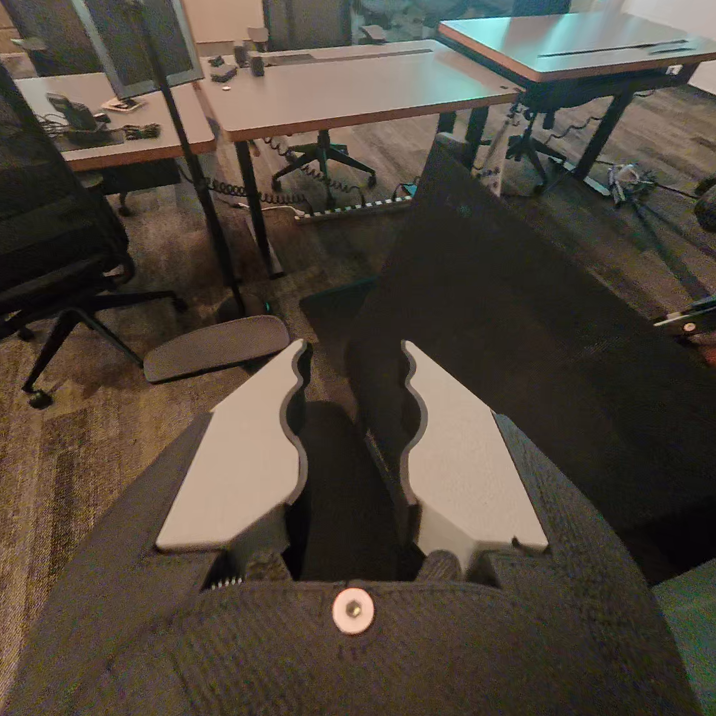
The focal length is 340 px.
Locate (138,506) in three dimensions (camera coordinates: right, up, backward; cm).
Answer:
(-4.4, -3.0, -6.7)

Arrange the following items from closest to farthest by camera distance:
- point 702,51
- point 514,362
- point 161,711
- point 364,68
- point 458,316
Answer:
1. point 161,711
2. point 514,362
3. point 458,316
4. point 364,68
5. point 702,51

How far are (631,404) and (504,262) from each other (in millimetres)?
179

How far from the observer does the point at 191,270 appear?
69.32 inches

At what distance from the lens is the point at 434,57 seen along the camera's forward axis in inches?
66.36

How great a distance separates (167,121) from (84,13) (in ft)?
1.460

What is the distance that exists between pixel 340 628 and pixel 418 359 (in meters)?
0.086

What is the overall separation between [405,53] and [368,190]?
0.698 meters

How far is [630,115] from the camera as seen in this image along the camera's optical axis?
128.11 inches

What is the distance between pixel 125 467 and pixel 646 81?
2.770 m

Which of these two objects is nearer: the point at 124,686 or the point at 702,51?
the point at 124,686

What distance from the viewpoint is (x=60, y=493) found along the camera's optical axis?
1085mm

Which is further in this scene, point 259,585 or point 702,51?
point 702,51

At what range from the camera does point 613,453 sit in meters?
0.291

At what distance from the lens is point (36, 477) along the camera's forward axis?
111.3cm

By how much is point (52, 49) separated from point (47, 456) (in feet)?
6.427

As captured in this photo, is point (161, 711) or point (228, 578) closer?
point (161, 711)

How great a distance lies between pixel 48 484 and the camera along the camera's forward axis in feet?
3.619

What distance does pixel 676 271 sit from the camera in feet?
6.260

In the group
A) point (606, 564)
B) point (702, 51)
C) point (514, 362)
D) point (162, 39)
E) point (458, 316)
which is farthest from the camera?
point (702, 51)

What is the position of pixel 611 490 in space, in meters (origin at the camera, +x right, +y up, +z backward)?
(0.222, -0.118, -0.296)

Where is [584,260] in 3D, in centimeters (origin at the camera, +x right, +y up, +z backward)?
(125.5, 52.8, -194.5)

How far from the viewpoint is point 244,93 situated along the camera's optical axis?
4.389 feet
